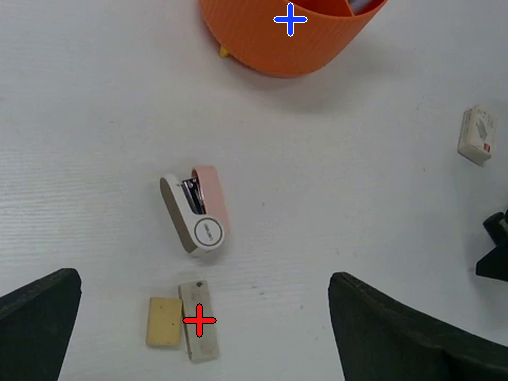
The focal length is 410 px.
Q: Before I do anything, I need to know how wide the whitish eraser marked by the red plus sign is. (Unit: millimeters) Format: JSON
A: {"estimate_mm": 21}
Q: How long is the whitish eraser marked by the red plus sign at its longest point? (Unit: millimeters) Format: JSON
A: {"estimate_mm": 55}
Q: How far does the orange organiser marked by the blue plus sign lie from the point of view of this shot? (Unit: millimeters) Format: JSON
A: {"estimate_mm": 291}
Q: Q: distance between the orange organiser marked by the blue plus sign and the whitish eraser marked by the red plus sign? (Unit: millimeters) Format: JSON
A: {"estimate_mm": 222}
